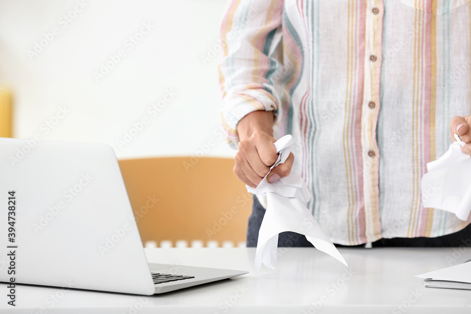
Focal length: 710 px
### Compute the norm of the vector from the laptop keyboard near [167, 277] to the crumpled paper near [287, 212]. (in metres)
0.183 metres

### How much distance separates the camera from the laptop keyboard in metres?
0.913 metres

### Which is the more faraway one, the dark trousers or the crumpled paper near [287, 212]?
the dark trousers

